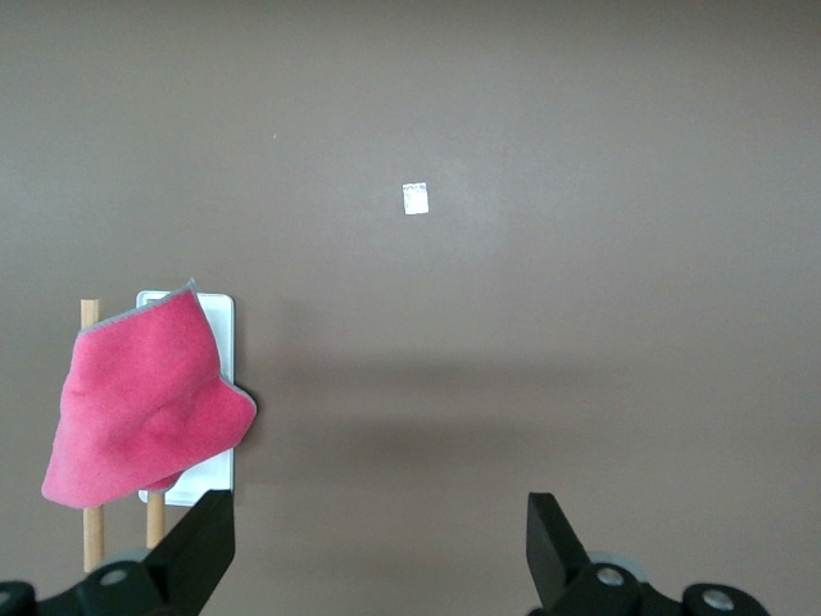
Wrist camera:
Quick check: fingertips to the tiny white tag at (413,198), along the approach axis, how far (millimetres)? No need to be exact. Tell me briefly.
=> The tiny white tag at (413,198) is 359 mm ahead.
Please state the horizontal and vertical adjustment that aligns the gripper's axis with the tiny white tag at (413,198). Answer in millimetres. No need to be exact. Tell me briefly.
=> Just 9 mm right and 149 mm up.
